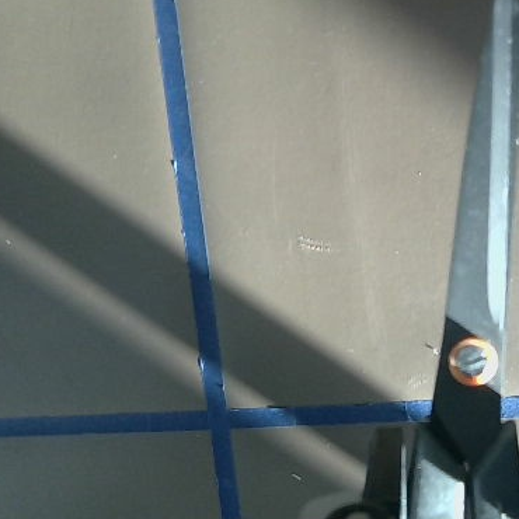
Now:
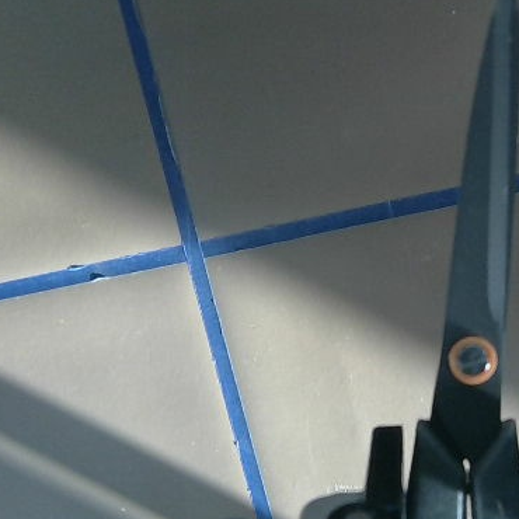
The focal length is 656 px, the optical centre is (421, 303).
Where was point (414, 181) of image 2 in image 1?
out of view
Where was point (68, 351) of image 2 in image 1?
out of view
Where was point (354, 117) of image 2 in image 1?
out of view
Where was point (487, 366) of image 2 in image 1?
moved
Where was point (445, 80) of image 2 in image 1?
out of view
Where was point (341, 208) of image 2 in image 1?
out of view
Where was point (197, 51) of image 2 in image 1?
out of view
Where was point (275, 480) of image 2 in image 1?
[231, 226]
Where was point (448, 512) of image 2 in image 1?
moved
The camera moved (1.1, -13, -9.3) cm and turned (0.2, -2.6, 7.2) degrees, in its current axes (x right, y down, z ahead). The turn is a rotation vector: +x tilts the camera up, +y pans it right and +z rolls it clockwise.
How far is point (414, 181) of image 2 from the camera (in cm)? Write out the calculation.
Same point in image 1: out of view, so can't triangulate
Depth ≈ 35.5 cm
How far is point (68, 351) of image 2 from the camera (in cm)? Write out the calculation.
Same point in image 1: out of view, so can't triangulate
Depth ≈ 38.7 cm
